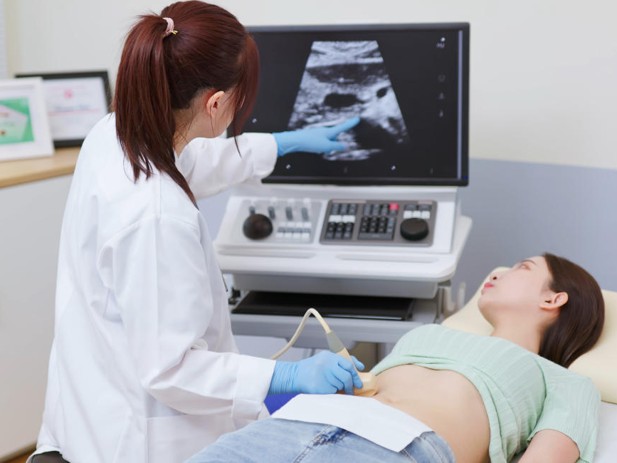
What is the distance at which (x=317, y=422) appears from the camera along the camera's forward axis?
1.31m

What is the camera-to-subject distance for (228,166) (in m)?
1.80

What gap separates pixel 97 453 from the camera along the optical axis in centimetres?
139

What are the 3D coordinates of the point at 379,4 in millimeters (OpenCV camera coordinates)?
(209, -668, 2454)

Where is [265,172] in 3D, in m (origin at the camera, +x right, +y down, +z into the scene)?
(-0.10, -0.14, 1.92)

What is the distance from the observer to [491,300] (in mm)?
1823

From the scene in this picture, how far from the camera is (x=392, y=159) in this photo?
6.65 feet

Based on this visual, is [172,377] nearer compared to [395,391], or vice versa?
[172,377]

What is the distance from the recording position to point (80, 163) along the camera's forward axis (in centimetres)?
138

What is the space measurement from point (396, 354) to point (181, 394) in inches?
22.5

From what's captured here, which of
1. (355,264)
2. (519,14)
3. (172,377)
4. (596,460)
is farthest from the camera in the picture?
(519,14)

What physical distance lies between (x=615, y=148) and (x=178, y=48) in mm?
1405

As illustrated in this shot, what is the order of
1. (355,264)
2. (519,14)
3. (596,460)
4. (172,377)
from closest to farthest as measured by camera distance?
(172,377) < (596,460) < (355,264) < (519,14)

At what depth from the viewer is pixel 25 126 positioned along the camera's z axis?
2616 millimetres

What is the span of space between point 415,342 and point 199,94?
70 cm

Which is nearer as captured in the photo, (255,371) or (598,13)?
(255,371)

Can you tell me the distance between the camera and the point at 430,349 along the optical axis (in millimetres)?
1657

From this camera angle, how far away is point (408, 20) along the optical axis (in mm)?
2432

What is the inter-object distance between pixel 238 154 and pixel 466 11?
2.94ft

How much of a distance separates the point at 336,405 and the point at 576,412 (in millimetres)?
472

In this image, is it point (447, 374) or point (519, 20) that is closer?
point (447, 374)

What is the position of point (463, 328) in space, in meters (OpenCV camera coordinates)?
(0.35, 0.22, 1.90)

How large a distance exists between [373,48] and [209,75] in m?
0.78
